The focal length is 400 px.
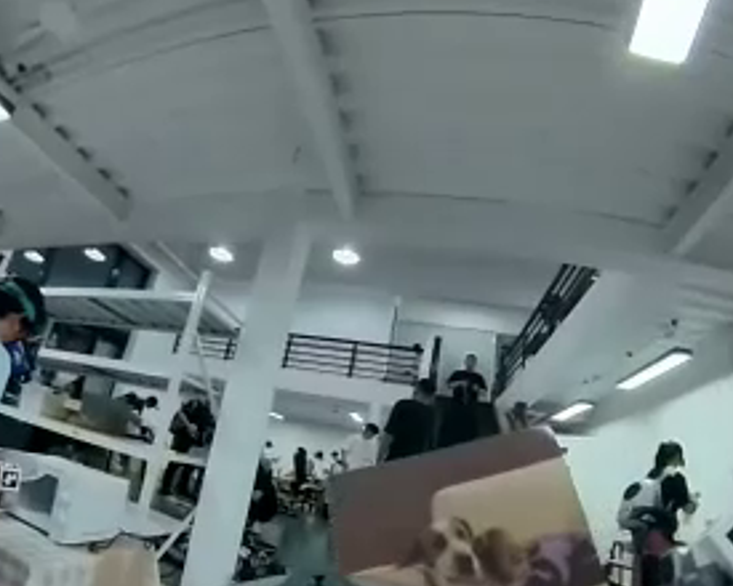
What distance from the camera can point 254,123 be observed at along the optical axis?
2217mm

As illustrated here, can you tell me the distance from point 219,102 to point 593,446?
477.9 centimetres

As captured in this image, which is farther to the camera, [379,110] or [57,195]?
[57,195]

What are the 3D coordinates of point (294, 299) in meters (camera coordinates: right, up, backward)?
(-0.452, -0.035, -2.529)

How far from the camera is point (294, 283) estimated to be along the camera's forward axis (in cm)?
253.5

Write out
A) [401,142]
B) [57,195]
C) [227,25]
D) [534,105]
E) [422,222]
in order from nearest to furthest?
[227,25] → [534,105] → [401,142] → [422,222] → [57,195]

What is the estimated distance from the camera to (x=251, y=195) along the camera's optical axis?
111.53 inches

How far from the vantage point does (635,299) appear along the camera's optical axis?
9.692 feet

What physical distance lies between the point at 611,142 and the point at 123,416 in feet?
10.427

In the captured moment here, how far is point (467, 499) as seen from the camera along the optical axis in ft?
0.745

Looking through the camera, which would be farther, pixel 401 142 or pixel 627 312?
pixel 627 312

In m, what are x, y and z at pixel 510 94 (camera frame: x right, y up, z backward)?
(0.676, 0.933, -1.842)

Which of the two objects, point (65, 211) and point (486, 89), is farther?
point (65, 211)

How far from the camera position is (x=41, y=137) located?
2.106m

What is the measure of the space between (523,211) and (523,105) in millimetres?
741

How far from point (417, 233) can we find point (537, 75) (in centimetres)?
110.4

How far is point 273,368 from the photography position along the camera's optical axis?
2.269m

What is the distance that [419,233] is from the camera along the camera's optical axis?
252.5 cm

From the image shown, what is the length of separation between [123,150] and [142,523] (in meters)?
2.373

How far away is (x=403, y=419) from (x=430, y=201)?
169.7cm

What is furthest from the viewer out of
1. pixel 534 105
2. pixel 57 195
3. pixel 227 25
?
pixel 57 195

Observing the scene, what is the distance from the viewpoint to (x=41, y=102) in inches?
78.27

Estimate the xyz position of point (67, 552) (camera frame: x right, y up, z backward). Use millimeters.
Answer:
(-933, -792, -869)
